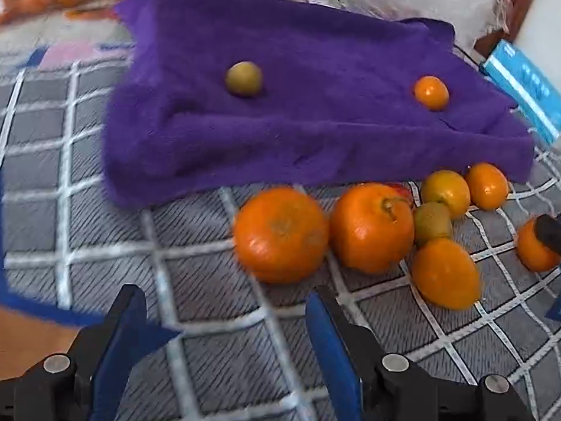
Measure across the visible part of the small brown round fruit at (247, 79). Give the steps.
Real size ≈ 2.4 cm
Endpoints: (225, 79), (262, 79)
Size in the image = 262 - 225 = 37 px
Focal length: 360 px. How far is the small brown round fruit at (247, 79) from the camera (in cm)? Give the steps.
Depth = focal length × real size / size in the image = 360 × 2.4 / 37 = 23.4 cm
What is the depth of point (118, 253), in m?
0.150
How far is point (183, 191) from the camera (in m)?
0.176
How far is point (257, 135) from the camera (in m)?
0.167
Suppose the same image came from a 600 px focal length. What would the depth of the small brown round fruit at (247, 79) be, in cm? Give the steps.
Depth = focal length × real size / size in the image = 600 × 2.4 / 37 = 38.9 cm
